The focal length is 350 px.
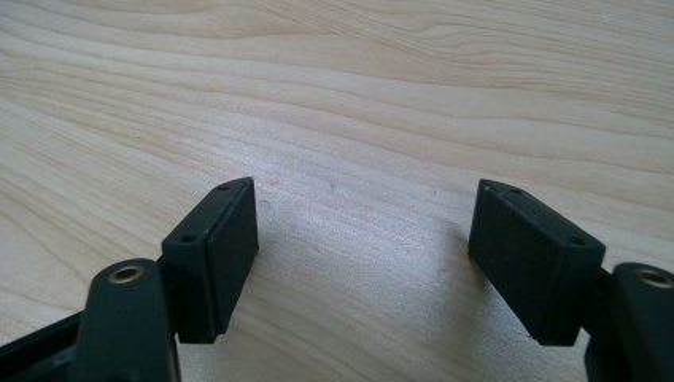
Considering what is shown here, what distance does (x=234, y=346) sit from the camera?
0.09 meters

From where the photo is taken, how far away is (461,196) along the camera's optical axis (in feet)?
0.37

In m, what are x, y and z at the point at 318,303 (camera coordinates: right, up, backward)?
(-0.005, -0.031, -0.096)

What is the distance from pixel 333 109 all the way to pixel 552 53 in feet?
0.32

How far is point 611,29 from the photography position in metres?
0.15

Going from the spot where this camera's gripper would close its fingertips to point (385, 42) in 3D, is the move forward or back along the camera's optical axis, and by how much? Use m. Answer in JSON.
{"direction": "forward", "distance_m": 0.035}

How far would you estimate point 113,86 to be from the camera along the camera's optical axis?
135mm

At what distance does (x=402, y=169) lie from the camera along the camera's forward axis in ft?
0.38

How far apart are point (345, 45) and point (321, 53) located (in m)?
0.01

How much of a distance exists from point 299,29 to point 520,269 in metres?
0.13

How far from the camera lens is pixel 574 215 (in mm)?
109

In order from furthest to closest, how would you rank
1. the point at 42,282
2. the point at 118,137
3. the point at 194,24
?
1. the point at 194,24
2. the point at 118,137
3. the point at 42,282

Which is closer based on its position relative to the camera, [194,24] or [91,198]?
[91,198]

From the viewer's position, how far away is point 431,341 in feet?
0.30

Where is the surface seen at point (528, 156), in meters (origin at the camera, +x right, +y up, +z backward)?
(0.067, 0.012, -0.119)

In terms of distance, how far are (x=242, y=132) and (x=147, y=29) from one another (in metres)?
0.07

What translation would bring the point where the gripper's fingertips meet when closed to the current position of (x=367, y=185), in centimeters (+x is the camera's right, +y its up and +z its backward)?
(0.2, 1.0, -0.2)

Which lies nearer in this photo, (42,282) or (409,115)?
(42,282)

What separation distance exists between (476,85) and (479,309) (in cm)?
8.6

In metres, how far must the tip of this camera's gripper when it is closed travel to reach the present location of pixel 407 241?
0.02

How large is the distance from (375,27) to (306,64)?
0.123ft

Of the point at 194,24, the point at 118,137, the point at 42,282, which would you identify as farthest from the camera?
the point at 194,24

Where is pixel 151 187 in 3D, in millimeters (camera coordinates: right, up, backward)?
(-61, 2, -113)

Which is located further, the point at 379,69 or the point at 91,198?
the point at 379,69

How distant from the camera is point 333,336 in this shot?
92 millimetres

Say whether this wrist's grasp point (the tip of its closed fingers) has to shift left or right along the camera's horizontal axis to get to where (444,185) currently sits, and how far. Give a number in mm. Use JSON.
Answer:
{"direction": "right", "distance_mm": 27}

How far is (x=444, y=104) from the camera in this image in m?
0.13
